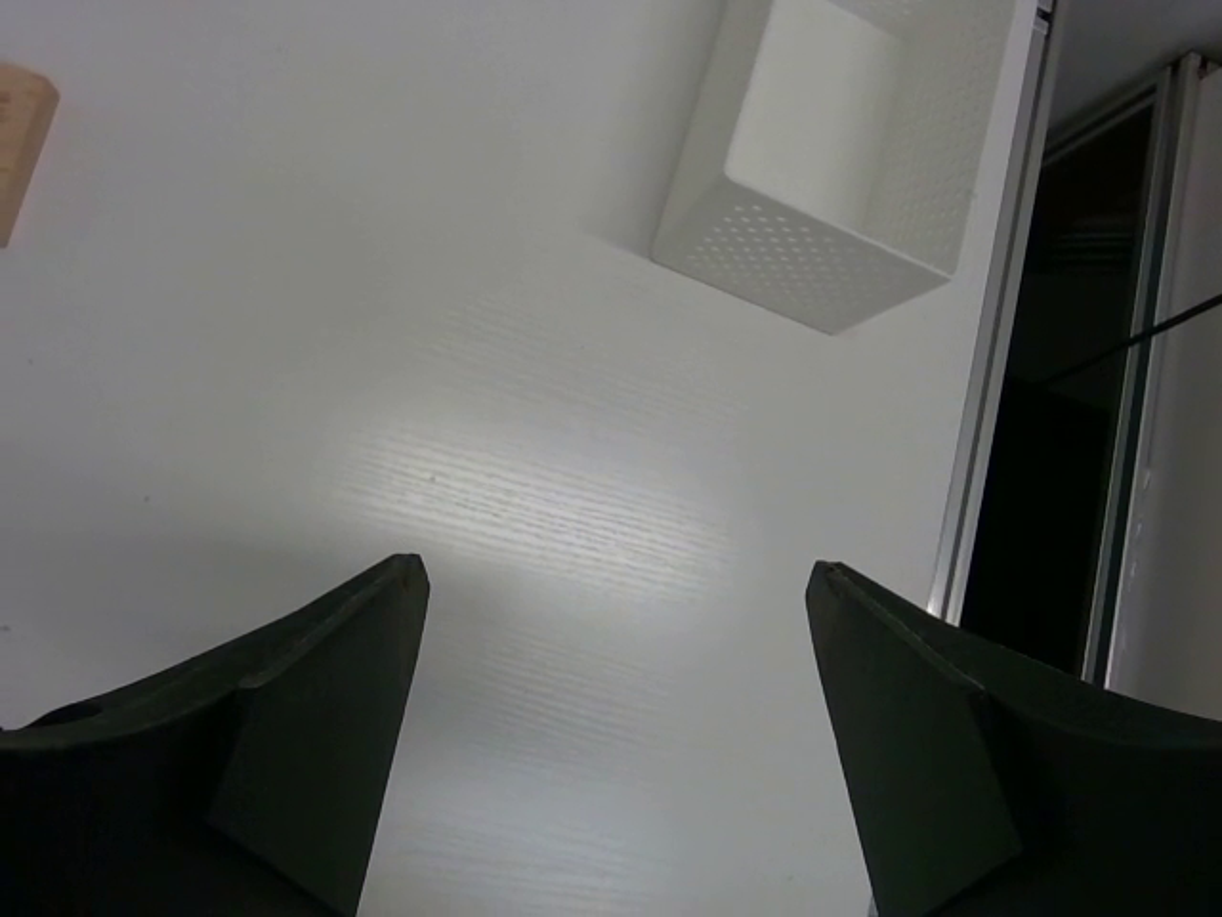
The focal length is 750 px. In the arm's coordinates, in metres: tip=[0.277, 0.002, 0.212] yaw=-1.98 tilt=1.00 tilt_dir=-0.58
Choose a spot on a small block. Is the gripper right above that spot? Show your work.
Small block: pixel (41, 100)
Going straight down, the gripper lands at: (493, 568)
Offset right in the image ≈ -0.200 m
Offset up in the image ≈ 0.202 m
Image right, in the arm's axes = (cos(yaw), sin(yaw)) = (cos(-1.98), sin(-1.98)) = (-0.398, -0.917)
Image up, in the arm's axes = (-sin(yaw), cos(yaw)) = (0.917, -0.398)
Move = offset right · image right + offset up · image up = -0.200 · (-0.398, -0.917) + 0.202 · (0.917, -0.398) = (0.265, 0.103) m
Goal = tip + move = (0.277, 0.002) + (0.265, 0.103) = (0.542, 0.105) m
Distance to move = √(0.265² + 0.103²) = 0.284 m
Lined up (within 0.02 m)? 0.284 ≥ 0.02, so no
